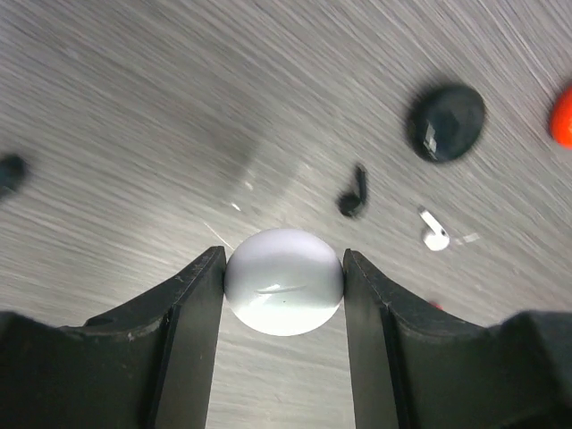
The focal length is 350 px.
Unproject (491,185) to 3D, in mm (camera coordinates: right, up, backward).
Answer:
(154, 23, -261)

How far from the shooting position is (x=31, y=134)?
156mm

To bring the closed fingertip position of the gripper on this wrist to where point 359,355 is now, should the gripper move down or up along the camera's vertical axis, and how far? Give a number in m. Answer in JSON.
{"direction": "down", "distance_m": 0.027}

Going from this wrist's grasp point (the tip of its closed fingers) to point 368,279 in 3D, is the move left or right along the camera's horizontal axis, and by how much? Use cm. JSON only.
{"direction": "right", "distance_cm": 2.7}

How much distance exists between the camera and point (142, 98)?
164 millimetres

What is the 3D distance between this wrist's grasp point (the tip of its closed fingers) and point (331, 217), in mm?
85

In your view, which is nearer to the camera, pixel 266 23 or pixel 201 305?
pixel 201 305

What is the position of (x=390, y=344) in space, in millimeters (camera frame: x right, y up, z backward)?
(24, -29, -79)

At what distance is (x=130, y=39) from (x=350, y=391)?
0.309 metres

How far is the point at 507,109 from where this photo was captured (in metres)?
0.236

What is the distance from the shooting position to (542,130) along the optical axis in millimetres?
255

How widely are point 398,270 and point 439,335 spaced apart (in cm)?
22.0

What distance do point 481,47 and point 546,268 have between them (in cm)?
23.4

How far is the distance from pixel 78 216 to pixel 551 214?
1.171ft

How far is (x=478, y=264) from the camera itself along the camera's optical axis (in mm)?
295

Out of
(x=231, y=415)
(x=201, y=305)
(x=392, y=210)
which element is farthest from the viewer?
(x=231, y=415)

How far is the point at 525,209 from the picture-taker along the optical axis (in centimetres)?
28.5

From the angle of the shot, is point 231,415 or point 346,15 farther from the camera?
point 231,415

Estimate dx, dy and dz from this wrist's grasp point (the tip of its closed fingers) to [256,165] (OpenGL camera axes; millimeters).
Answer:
(-15, 45, -46)

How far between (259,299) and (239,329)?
11.6cm

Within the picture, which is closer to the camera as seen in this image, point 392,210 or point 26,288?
point 26,288

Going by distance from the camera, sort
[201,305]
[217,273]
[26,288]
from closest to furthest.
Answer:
[201,305] → [217,273] → [26,288]

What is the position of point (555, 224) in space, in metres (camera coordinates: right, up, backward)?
(0.239, -0.008, -0.307)

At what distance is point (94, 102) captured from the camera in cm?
15.8

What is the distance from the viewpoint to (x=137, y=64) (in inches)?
6.21

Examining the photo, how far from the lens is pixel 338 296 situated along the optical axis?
0.142 m

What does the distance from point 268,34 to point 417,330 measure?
155mm
